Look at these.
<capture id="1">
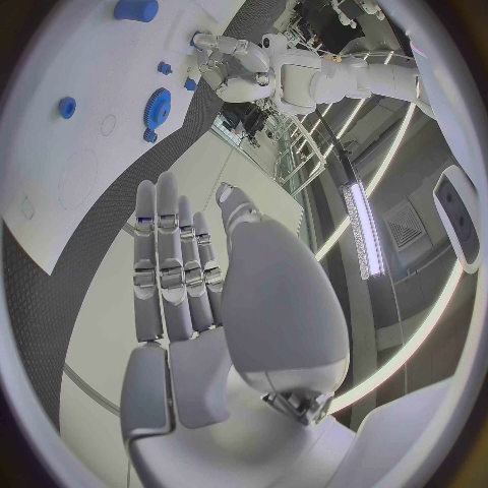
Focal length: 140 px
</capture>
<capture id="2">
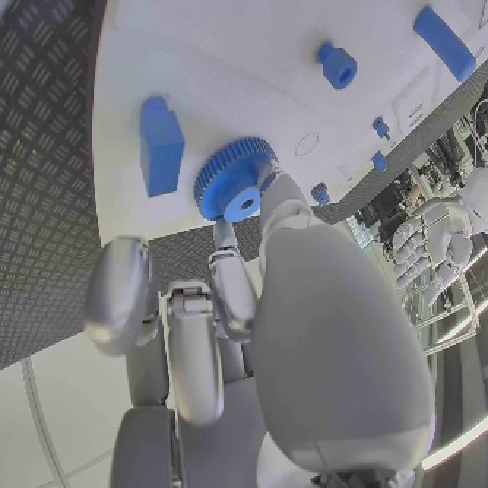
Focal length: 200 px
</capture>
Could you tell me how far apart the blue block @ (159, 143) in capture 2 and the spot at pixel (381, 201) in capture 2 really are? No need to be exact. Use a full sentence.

The actual distance between the blue block @ (159, 143) in capture 2 and the spot at pixel (381, 201) in capture 2 is close to 2070mm.

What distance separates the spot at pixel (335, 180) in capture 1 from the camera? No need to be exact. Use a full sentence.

The camera is separated from the spot at pixel (335, 180) in capture 1 by 2525mm.

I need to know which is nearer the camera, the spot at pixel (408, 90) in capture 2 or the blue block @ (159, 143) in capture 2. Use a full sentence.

Between the spot at pixel (408, 90) in capture 2 and the blue block @ (159, 143) in capture 2, the one more in the foreground is the blue block @ (159, 143) in capture 2.

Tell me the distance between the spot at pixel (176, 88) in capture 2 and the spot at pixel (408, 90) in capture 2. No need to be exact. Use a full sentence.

As the crow flies, the spot at pixel (176, 88) in capture 2 to the spot at pixel (408, 90) in capture 2 is 208mm.

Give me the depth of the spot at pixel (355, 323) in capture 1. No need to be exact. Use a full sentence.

The spot at pixel (355, 323) in capture 1 is at a depth of 1572mm.

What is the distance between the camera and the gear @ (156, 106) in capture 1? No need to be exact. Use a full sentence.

The estimated depth of the gear @ (156, 106) in capture 1 from the camera is 156mm.

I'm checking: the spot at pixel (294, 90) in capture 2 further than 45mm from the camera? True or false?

True.

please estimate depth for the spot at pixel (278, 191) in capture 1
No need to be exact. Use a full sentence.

The range from the camera to the spot at pixel (278, 191) in capture 1 is 1381mm.

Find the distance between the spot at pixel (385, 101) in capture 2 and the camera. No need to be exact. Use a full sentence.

Along the camera's viewing axis, the spot at pixel (385, 101) in capture 2 is 142mm out.

